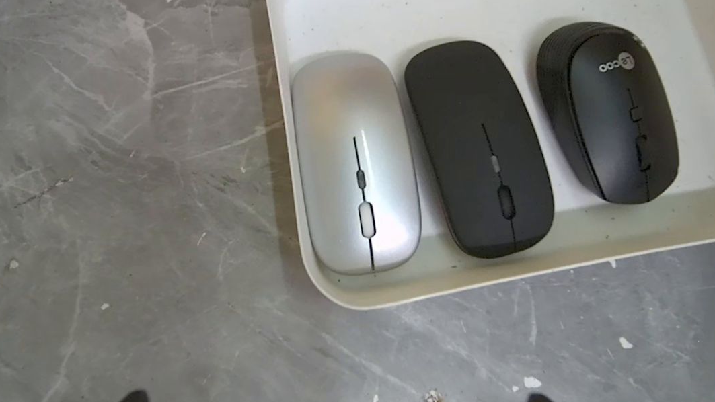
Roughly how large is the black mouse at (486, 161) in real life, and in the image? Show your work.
True size ≈ 10.9 cm
Endpoints: (449, 42), (515, 251)
Size in pixels = √((515 − 449)² + (251 − 42)²) = 219 px
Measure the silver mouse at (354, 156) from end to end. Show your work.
True size ≈ 10.8 cm
Endpoints: (340, 53), (371, 271)
Size in pixels = √((371 − 340)² + (271 − 53)²) = 220 px
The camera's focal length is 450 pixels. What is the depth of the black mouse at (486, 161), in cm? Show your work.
Distance from the camera = focal length × true size / size in pixels = 450 × 10.9 / 219 = 22.4 cm
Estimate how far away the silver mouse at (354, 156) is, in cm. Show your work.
Distance from the camera = focal length × true size / size in pixels = 450 × 10.8 / 220 = 22.1 cm
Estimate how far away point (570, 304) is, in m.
0.23
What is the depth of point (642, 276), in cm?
24.0
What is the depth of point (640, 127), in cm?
23.0
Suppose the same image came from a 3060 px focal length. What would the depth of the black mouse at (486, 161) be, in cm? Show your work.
Distance from the camera = focal length × true size / size in pixels = 3060 × 10.9 / 219 = 152.3 cm
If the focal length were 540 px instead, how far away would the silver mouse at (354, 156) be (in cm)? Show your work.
Distance from the camera = focal length × true size / size in pixels = 540 × 10.8 / 220 = 26.5 cm
